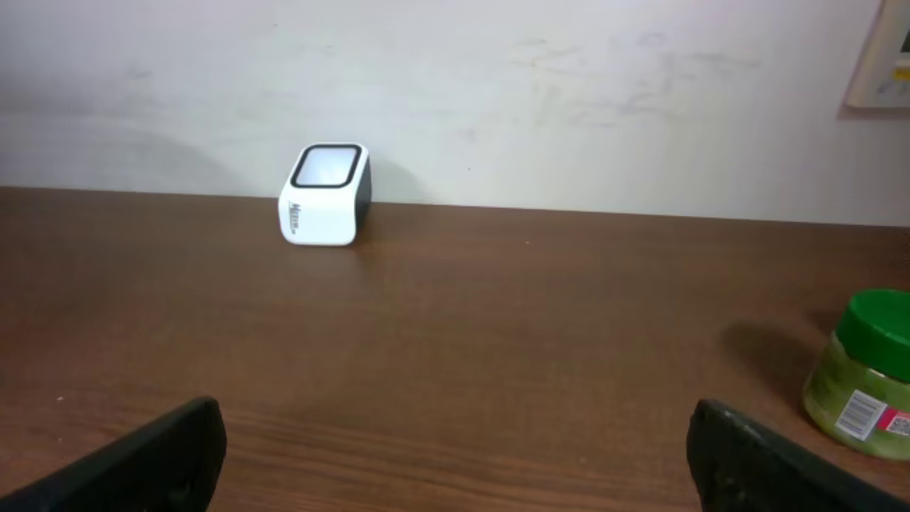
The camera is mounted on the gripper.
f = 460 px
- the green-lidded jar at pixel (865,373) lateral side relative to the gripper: Right
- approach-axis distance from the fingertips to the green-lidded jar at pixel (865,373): 14.2 centimetres
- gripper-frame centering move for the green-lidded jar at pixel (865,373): Right: 23.9 centimetres, then down: 10.1 centimetres
